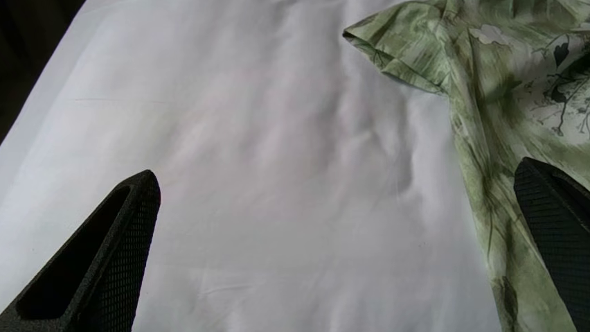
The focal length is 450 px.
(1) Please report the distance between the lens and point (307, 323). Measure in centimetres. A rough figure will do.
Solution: Approximately 27 centimetres.
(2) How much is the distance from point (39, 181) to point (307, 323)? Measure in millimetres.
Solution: Approximately 203 millimetres.
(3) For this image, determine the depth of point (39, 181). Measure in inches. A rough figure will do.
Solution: Approximately 12 inches.
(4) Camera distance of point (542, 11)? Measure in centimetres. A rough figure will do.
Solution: Approximately 47 centimetres.
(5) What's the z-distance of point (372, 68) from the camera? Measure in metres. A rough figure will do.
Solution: Approximately 0.44 metres.
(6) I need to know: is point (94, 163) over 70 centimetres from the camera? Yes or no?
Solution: No.
